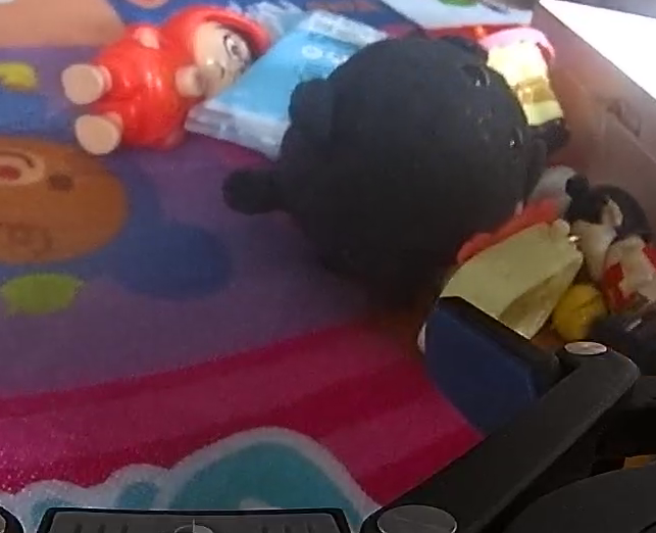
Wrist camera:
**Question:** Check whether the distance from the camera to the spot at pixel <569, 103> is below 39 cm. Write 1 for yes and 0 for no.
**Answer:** 1

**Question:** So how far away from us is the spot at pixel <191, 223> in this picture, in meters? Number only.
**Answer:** 0.257

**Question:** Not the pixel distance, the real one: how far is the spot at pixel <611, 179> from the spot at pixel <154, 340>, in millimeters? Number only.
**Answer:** 171

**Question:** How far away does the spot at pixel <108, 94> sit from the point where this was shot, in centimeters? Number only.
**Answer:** 26.5

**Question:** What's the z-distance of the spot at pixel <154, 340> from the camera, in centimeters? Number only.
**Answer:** 20.8

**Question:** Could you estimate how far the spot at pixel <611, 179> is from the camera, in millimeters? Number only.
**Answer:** 268

